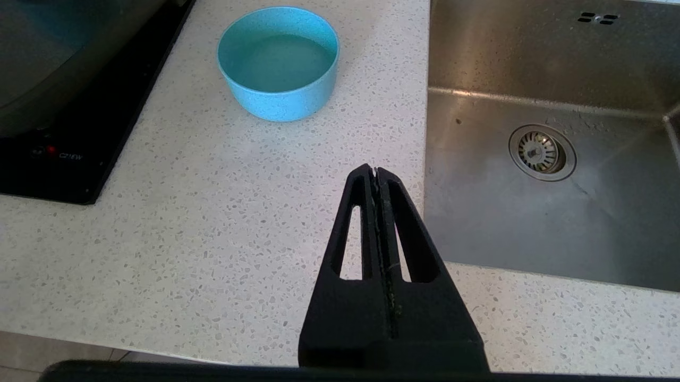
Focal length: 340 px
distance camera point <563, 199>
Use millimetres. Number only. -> 427
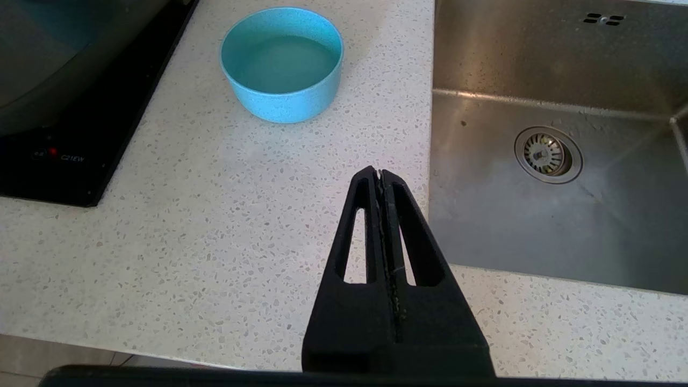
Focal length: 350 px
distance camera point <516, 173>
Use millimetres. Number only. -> 446
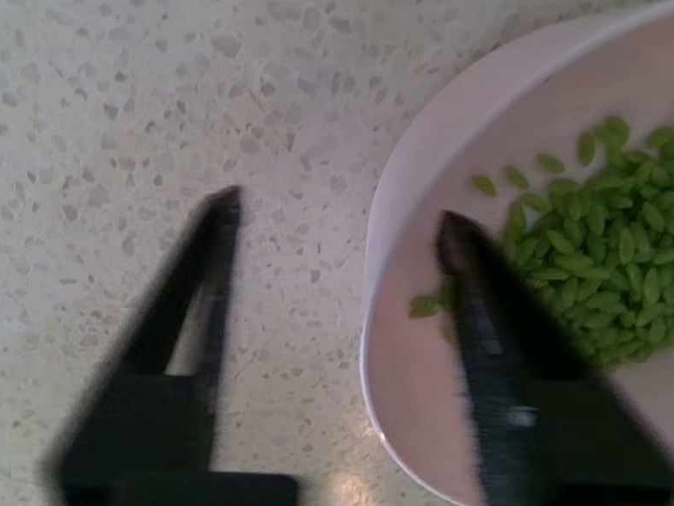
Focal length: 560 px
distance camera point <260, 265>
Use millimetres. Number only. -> 150
